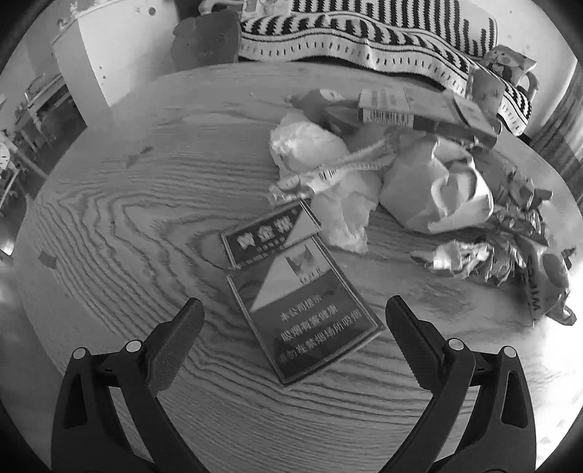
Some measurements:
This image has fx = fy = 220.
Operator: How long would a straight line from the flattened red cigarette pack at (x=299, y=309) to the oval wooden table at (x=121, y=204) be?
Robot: Around 18.9 cm.
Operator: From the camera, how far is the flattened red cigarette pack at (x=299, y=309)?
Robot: 10.2 cm, roughly.
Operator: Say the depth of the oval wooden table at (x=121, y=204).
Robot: Its depth is about 16.5 cm.
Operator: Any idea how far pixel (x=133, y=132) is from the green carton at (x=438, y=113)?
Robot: I get 34.5 cm.
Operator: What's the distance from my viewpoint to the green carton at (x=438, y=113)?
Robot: 11.0 cm or so.
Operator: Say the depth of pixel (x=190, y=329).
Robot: I'd estimate 9.1 cm.
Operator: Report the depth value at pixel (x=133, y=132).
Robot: I'd say 22.9 cm.
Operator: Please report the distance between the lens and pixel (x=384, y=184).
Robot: It's about 14.2 cm away.
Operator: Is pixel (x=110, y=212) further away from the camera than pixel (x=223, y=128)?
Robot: No.
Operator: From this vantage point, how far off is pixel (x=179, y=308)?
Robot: The camera is 12.2 cm from pixel (x=179, y=308).
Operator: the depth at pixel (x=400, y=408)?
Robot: 8.9 cm or so.
